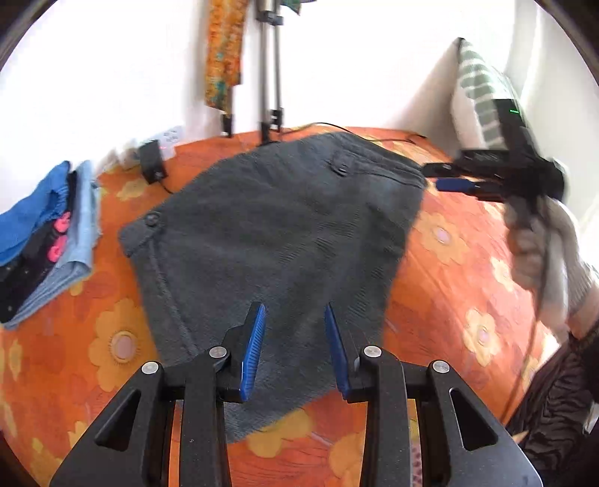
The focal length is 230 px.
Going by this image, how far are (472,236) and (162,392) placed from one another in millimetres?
421

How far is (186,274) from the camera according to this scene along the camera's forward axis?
196mm

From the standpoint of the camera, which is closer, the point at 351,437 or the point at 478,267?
the point at 351,437

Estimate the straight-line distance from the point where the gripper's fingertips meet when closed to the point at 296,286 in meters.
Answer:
0.057

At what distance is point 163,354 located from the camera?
14.9cm

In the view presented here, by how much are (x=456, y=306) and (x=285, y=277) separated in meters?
0.199

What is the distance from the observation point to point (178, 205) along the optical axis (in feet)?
0.724

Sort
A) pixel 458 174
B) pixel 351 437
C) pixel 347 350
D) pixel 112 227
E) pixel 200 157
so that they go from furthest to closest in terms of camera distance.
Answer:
1. pixel 200 157
2. pixel 112 227
3. pixel 458 174
4. pixel 351 437
5. pixel 347 350

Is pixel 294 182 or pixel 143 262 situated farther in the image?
pixel 294 182

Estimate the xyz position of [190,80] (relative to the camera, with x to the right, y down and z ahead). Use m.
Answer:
(-0.190, -0.301, 0.302)

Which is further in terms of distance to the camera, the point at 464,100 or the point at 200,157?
the point at 464,100

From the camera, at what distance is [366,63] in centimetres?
39.0

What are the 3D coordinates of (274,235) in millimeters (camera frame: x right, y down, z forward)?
(-19, -11, 207)

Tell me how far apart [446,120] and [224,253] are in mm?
866

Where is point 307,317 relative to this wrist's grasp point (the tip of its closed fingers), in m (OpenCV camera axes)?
(0.009, 0.018, 0.037)

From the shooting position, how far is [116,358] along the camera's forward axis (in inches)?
5.75

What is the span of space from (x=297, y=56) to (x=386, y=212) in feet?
1.191

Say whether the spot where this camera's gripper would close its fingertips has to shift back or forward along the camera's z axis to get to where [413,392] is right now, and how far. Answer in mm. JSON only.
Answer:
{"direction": "back", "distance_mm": 72}

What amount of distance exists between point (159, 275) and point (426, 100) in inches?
31.35

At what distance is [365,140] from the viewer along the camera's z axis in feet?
1.165

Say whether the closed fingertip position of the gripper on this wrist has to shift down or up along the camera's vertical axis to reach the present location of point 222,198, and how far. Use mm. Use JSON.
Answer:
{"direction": "up", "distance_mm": 86}

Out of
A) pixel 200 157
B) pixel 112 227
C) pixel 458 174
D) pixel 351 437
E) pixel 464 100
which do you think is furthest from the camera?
pixel 464 100

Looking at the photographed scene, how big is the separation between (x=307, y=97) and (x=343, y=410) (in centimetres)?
53.3

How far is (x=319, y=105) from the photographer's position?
450 millimetres

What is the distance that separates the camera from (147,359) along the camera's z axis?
0.503 feet

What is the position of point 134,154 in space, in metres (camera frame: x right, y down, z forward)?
(-0.292, -0.169, 0.318)

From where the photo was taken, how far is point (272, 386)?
140 mm
